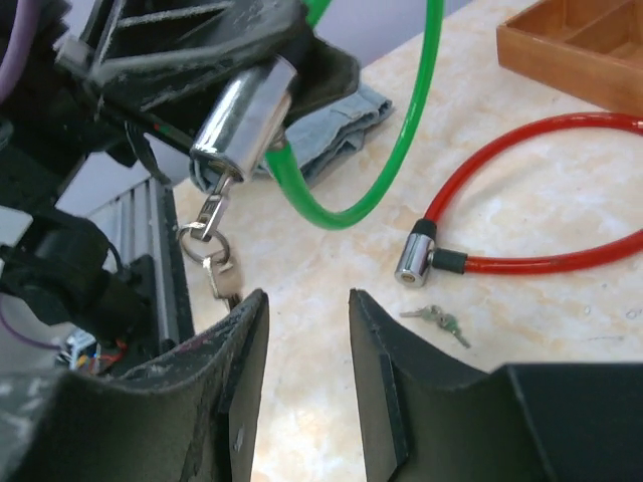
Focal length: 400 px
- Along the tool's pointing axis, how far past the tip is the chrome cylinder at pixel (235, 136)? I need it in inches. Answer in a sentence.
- To be level with the chrome cylinder at pixel (235, 136), the gripper must still advance 0.9 inches.
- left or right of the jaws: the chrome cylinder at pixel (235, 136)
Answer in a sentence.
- To line up with the chrome cylinder at pixel (235, 136), the gripper must shift left.
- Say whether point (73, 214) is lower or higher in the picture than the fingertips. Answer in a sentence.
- Point (73, 214) is higher in the picture.
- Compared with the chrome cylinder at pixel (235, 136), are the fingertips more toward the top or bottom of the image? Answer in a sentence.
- The fingertips are nearer the bottom of the image than the chrome cylinder at pixel (235, 136).
